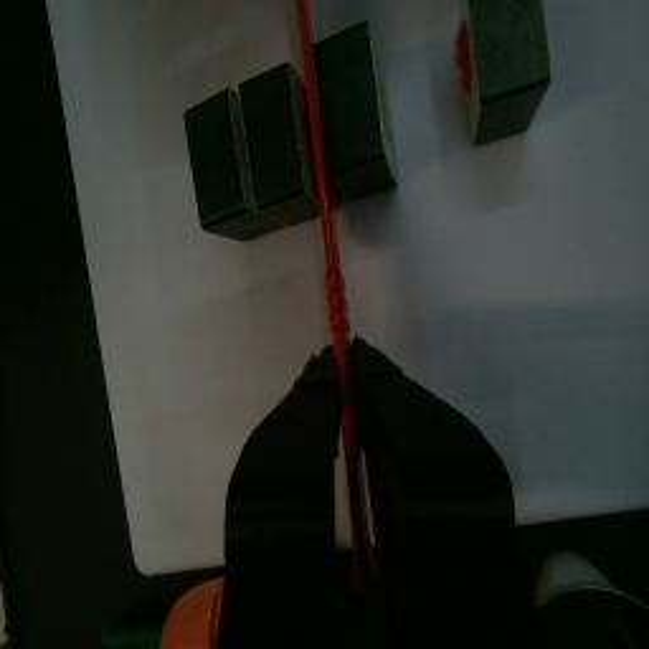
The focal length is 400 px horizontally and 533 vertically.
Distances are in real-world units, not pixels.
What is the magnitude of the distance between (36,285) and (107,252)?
0.06m

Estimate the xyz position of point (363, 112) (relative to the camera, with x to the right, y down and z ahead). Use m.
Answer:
(0.013, -0.054, 0.134)

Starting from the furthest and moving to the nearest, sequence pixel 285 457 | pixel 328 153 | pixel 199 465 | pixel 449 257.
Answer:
pixel 199 465
pixel 449 257
pixel 328 153
pixel 285 457

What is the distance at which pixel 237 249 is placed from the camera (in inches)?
7.75

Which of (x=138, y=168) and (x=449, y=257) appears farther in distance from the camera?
(x=138, y=168)

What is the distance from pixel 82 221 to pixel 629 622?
0.30 metres

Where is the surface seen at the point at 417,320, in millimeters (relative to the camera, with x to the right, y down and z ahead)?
(40, -1, 174)

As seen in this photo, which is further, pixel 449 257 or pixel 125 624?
pixel 125 624

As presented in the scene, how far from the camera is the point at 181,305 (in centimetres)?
20.7

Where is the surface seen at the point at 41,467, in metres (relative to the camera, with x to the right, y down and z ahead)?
(-0.175, 0.066, 0.241)

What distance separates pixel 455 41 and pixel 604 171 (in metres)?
0.07

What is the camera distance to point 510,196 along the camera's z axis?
162 mm

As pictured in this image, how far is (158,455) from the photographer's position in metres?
0.22

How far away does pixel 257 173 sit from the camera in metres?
0.15

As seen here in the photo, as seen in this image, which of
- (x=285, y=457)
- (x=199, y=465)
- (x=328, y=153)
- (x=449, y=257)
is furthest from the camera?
(x=199, y=465)

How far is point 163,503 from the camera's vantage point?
0.710ft

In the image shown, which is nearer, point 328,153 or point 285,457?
point 285,457

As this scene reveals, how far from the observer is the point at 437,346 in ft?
0.57

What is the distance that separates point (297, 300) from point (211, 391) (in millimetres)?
59

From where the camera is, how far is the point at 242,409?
20.0 cm

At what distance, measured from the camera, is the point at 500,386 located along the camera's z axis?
166mm

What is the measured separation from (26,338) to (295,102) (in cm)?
20.8

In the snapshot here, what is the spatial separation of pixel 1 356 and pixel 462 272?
0.28 meters
